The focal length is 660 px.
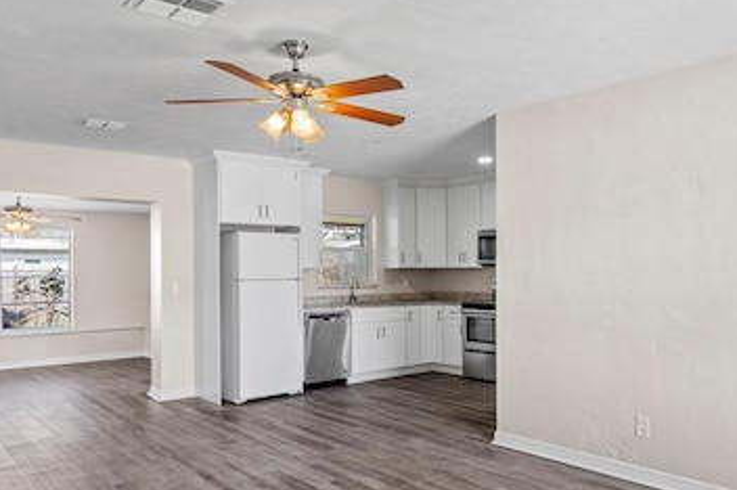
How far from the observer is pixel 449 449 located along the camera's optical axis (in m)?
4.67

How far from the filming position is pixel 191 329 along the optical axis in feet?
22.6

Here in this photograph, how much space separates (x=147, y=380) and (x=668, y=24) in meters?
6.91

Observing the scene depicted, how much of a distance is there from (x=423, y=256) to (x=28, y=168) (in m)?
4.43

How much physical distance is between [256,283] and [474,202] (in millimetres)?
2876

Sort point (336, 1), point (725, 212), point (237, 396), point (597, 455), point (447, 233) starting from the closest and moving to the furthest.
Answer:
1. point (336, 1)
2. point (725, 212)
3. point (597, 455)
4. point (237, 396)
5. point (447, 233)

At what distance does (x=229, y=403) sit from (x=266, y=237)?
5.40 ft

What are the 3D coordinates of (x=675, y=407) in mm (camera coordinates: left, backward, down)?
(-1787, -3695, 943)

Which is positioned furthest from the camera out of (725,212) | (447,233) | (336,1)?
(447,233)

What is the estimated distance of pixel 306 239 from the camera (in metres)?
7.39

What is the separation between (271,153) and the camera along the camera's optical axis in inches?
260

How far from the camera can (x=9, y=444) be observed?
518cm

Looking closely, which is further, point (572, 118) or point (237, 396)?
point (237, 396)

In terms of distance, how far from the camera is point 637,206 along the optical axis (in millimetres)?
3908

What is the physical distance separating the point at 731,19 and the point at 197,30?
2525 millimetres

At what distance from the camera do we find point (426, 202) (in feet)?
27.4

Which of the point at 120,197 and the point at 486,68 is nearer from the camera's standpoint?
the point at 486,68

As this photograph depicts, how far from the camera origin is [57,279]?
9.75 meters

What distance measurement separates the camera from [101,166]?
6385 millimetres

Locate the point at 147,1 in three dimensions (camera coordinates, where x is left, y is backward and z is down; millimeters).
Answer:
(911, -2822, -1016)

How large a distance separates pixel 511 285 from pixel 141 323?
702 cm

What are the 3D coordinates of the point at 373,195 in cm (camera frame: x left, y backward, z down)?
(-9, -854, -64)

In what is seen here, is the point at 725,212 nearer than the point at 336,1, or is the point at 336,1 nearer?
the point at 336,1
